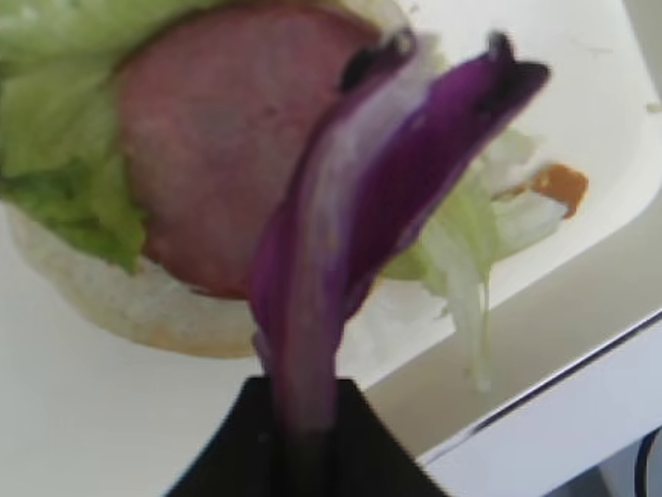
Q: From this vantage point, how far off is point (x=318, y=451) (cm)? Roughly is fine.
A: Maybe 10cm.
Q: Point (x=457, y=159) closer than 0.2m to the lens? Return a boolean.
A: true
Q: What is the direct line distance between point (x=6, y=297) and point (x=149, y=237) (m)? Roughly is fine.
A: They're about 0.05m apart.
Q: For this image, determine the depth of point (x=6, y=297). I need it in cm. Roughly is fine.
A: I'd say 17cm.
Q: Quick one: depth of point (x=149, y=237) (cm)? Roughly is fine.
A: 15cm or so.
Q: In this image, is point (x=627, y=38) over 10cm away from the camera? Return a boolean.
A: true
